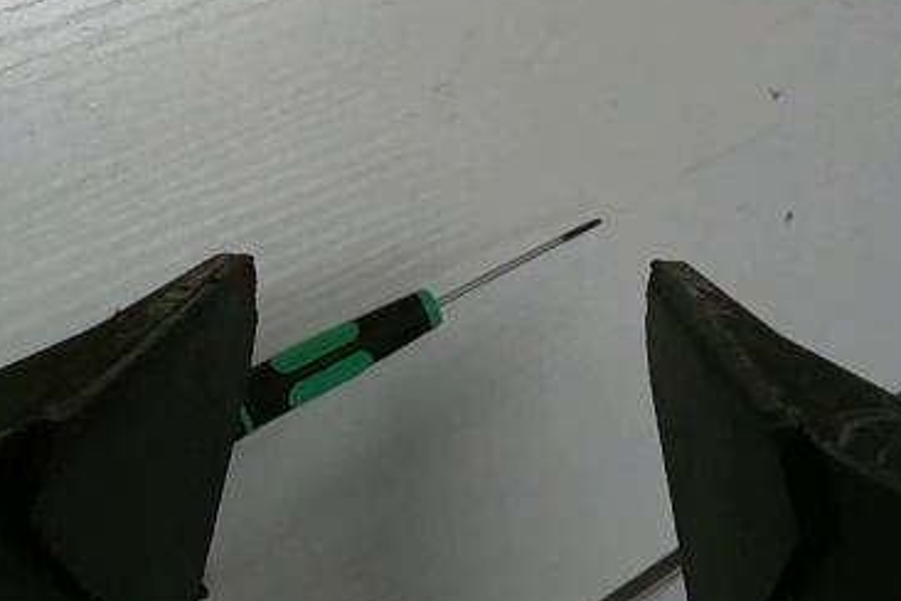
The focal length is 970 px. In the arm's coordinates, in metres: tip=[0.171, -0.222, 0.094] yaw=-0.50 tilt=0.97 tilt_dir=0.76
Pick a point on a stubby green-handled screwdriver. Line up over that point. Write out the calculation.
Stubby green-handled screwdriver: pixel (316, 365)
Where the gripper would land: (317, 249)
Offset right in the picture ≈ -0.002 m
Offset up in the picture ≈ -0.026 m
Picture right, in the arm's axes = (cos(yaw), sin(yaw)) = (cos(-0.50), sin(-0.50)) = (0.878, -0.479)
Picture up, in the arm's axes = (-sin(yaw), cos(yaw)) = (0.479, 0.878)
Move = offset right × picture right + offset up × picture up = -0.002 × (0.878, -0.479) + (-0.026) × (0.479, 0.878) = (-0.014, -0.022) m
Goal = tip + move = (0.171, -0.222) + (-0.014, -0.022) = (0.157, -0.244) m
Length of the move = √((-0.014)² + (-0.022)²) = 0.026 m
Lined up before moving (within 0.02 m)? 0.026 ≥ 0.02, so no
